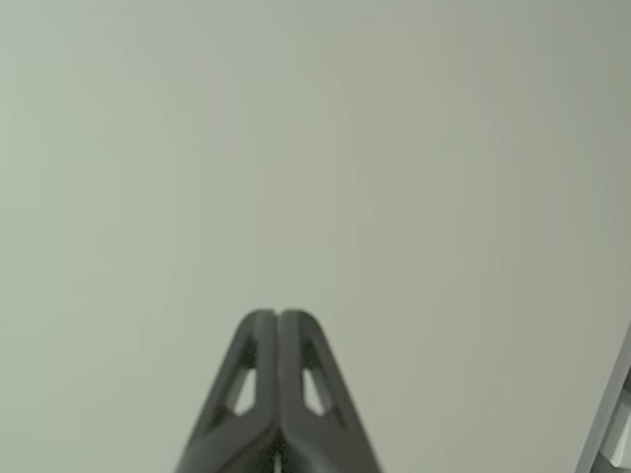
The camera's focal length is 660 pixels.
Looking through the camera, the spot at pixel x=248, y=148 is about 0.726 m away.
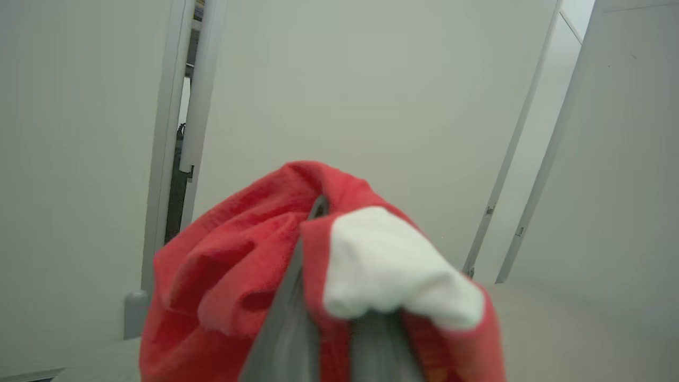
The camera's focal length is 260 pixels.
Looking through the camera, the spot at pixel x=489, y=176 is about 1.030 m away.
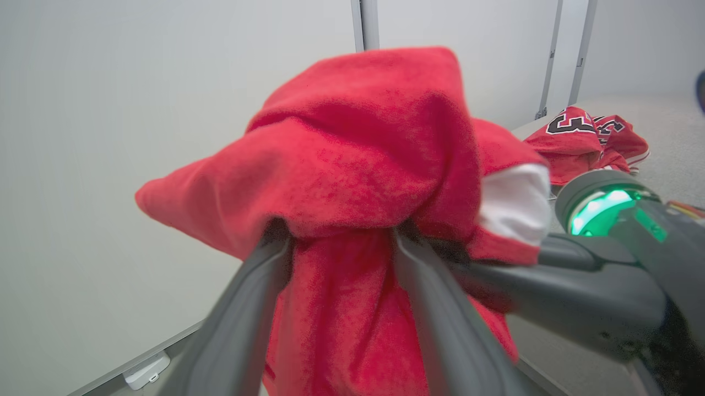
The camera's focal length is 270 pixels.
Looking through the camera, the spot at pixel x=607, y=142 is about 0.428 m away.
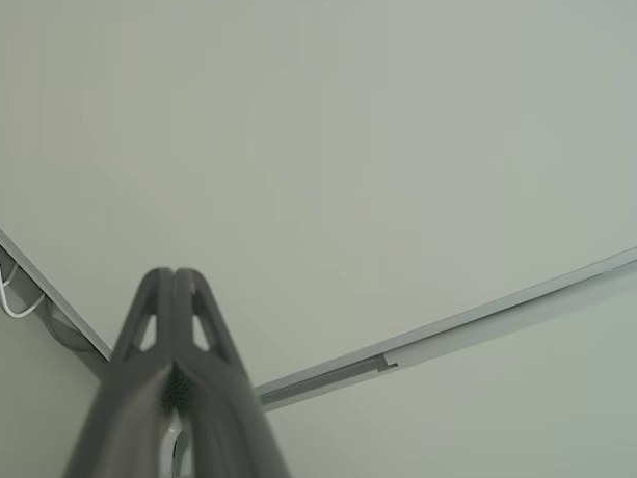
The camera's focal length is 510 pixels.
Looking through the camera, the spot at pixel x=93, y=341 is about 0.838 m away.
